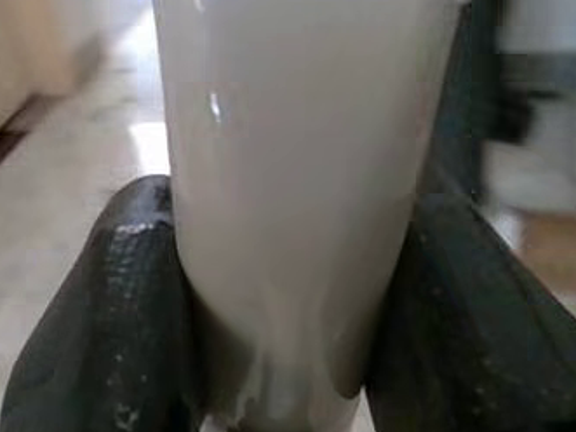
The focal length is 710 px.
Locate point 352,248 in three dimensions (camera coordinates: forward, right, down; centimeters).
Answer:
(6.3, 0.6, 0.3)

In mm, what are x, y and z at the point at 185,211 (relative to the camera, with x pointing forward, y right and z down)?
(62, -9, 0)

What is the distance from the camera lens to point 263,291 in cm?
6.6

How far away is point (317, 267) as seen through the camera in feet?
0.211

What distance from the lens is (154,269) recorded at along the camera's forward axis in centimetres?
6.5

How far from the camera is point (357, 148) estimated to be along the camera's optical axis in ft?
0.190

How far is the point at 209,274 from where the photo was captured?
6.5 cm

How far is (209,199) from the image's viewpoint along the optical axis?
2.38 inches

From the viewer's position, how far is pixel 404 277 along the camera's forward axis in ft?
0.229

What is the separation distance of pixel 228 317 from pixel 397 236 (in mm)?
18

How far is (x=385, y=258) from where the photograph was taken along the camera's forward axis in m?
0.066

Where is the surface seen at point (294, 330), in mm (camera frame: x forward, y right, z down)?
(69, 1, 11)

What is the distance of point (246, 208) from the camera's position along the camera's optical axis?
0.197 ft
